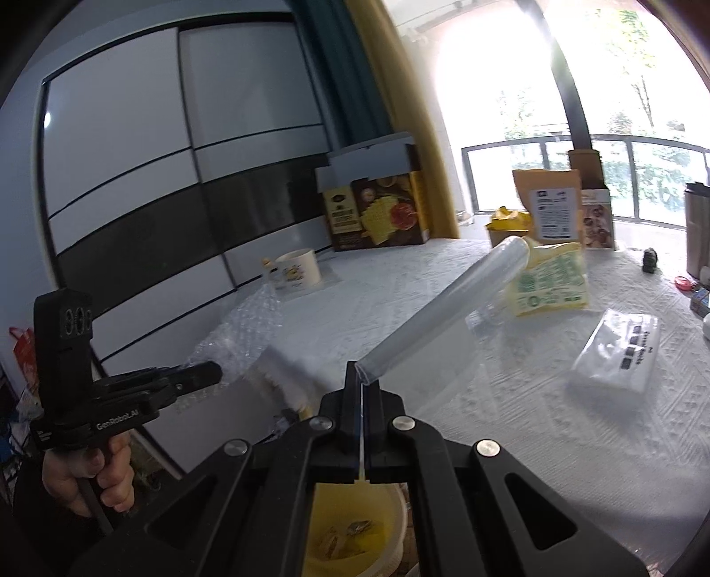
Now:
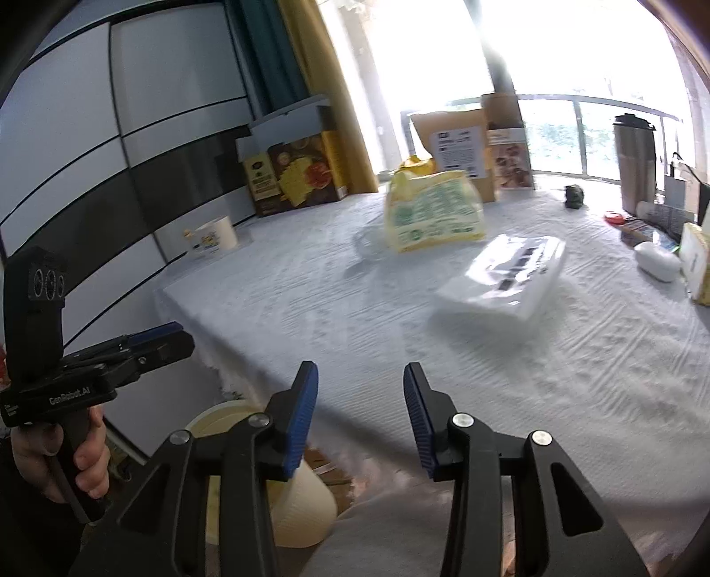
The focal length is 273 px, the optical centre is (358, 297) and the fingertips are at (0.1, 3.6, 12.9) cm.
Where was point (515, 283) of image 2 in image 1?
[633, 362]
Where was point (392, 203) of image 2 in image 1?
[519, 270]
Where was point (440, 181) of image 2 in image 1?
[561, 252]
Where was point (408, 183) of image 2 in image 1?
[534, 252]
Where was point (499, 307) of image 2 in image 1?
[624, 383]
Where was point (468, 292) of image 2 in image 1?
[599, 369]
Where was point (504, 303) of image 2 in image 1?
[628, 380]
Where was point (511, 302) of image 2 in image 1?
[632, 380]
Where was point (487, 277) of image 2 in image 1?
[610, 355]
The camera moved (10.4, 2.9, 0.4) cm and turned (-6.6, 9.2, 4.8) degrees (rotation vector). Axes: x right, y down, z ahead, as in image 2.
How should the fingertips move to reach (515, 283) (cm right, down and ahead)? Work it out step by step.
Match in image 1: (633, 362)
Lens distortion: too large to triangulate
Depth by eye: about 18.0 cm
Right of the camera: about 11.7 cm
Down from the camera: about -1.0 cm
Offset = (right, down, depth) - fingertips = (11.7, -1.0, 18.0) - (0.1, 3.6, 12.9) = (11.6, -4.6, 5.1) cm
Is that point where the fingertips would close? no
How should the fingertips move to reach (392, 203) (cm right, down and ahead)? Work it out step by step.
Match in image 1: (519, 270)
Lens distortion: too large to triangulate
Depth by eye: about 31.6 cm
Right of the camera: about 4.2 cm
Down from the camera: about -11.4 cm
Offset = (right, down, depth) - fingertips = (4.2, -11.4, 31.6) - (0.1, 3.6, 12.9) = (4.1, -15.0, 18.7) cm
Is that point where the fingertips would close? no
